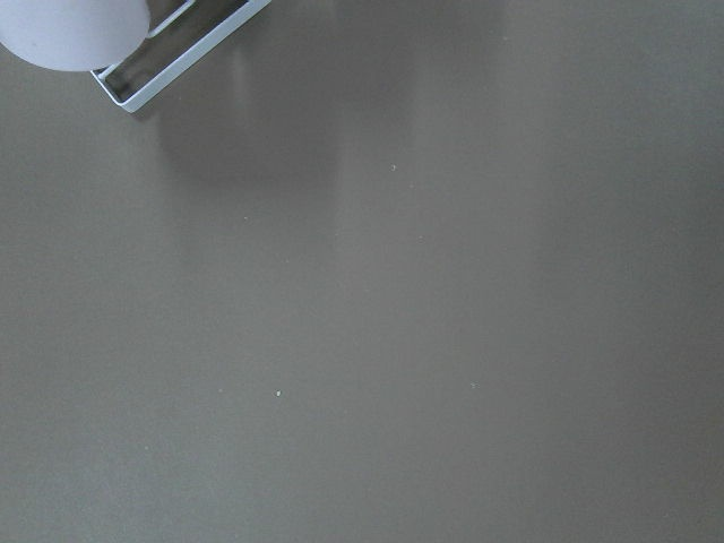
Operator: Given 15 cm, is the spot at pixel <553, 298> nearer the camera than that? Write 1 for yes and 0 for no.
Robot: 0
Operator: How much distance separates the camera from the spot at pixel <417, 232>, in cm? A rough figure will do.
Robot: 33 cm
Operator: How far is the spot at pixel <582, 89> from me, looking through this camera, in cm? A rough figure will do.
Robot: 33 cm
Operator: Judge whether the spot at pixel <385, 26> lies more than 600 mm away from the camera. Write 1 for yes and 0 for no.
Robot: 0
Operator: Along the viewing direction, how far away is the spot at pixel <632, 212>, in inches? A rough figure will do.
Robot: 13 in
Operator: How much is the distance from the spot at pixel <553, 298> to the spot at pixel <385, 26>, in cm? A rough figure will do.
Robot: 20 cm
